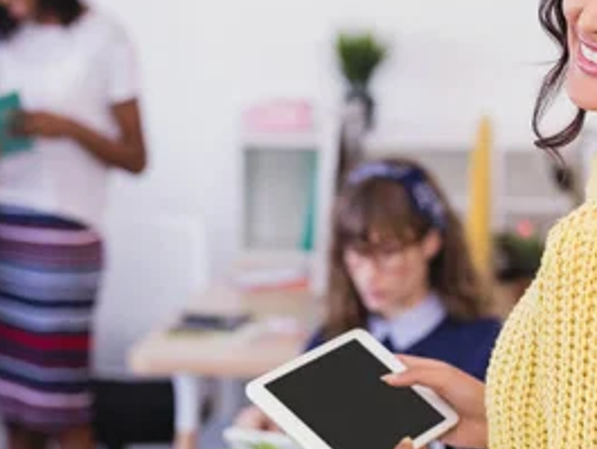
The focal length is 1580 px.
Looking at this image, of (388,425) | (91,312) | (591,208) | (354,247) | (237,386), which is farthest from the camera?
(237,386)

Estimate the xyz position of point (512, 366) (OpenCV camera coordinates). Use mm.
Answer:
(165, 109, 1211)

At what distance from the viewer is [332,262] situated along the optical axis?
2877mm

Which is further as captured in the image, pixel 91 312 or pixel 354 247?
pixel 91 312

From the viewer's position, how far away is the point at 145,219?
4.30 m

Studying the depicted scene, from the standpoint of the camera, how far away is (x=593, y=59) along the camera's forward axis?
121 centimetres

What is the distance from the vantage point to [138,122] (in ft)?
11.5

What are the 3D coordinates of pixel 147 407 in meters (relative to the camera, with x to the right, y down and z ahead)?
(-0.35, 0.43, 3.72)

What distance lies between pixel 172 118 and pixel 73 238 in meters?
1.27

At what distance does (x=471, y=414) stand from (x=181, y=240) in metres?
2.81

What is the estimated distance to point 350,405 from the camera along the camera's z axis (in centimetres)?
140

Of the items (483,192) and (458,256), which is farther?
(483,192)

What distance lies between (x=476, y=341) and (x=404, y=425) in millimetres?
1370

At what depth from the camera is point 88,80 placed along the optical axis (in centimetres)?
344

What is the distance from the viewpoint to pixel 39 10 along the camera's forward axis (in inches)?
135

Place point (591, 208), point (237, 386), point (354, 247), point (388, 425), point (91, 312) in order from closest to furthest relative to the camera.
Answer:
1. point (591, 208)
2. point (388, 425)
3. point (354, 247)
4. point (91, 312)
5. point (237, 386)

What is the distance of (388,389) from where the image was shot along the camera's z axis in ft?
4.71

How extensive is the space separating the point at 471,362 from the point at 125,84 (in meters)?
1.17

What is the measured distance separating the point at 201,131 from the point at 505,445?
11.4 feet

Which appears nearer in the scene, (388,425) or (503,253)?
(388,425)

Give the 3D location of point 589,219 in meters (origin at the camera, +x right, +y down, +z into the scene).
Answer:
(0.20, 0.00, 1.10)

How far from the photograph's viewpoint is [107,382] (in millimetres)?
3882

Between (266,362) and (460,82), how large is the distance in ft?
5.40
